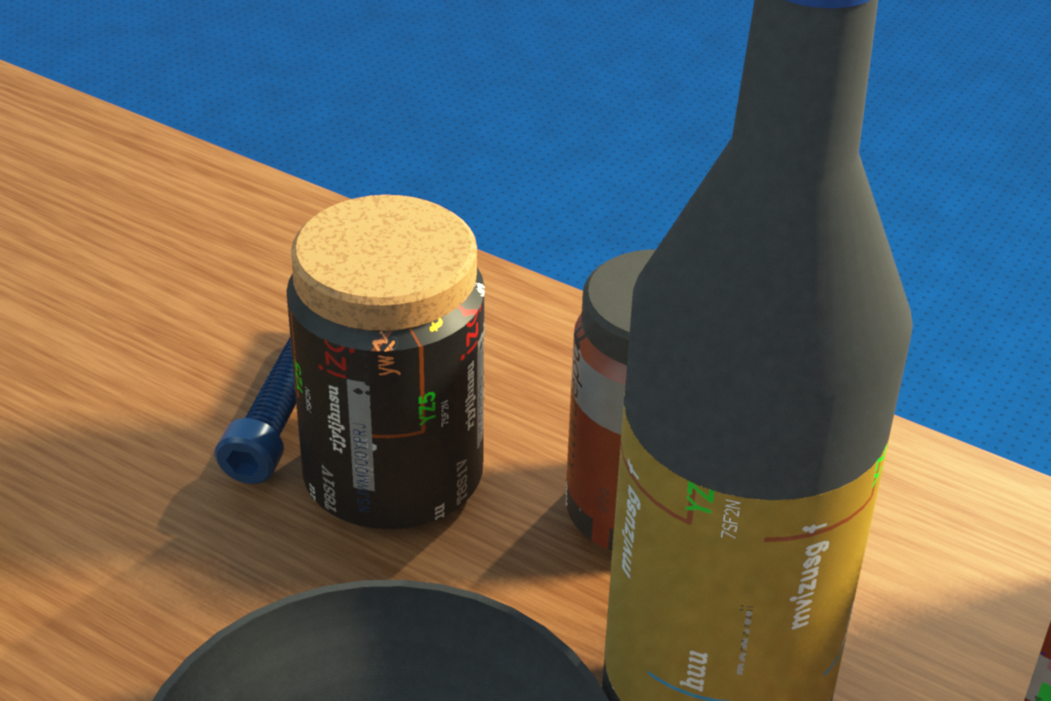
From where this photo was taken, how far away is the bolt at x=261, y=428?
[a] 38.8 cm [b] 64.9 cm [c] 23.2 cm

b

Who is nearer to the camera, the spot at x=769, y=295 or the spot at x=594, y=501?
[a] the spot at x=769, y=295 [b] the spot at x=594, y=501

a

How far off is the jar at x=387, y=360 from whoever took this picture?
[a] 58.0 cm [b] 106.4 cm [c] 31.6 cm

a

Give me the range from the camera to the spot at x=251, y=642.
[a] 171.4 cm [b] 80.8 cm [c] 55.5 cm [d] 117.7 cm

c

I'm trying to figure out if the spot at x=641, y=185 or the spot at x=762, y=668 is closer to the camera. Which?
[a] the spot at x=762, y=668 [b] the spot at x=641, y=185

a

